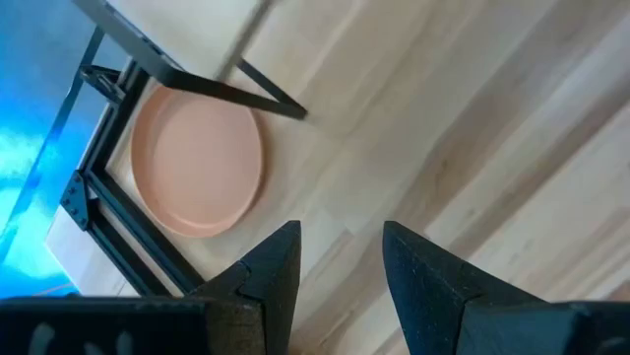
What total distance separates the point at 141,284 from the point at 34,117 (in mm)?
2006

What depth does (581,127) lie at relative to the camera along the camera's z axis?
0.245m

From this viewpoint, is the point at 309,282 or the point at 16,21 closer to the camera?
the point at 309,282

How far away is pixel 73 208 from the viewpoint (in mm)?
435

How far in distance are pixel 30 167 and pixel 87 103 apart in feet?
2.046

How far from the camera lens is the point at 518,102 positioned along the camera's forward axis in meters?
0.259

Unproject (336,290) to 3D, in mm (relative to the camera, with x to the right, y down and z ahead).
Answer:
(19, 113, 329)

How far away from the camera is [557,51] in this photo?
247mm

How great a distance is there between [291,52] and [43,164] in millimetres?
2113

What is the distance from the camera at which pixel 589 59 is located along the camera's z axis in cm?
24.0

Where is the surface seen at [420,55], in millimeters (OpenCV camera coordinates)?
(92, -111, 284)

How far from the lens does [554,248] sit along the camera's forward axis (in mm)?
257

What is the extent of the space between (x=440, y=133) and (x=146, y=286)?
0.392 m

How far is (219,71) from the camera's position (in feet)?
0.619

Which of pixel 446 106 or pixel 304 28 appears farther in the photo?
pixel 304 28

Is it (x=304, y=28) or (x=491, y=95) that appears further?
(x=304, y=28)

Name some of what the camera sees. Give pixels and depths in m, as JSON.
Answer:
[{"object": "peach plate", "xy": [198, 163], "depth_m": 0.378}]

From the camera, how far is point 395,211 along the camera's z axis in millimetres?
302
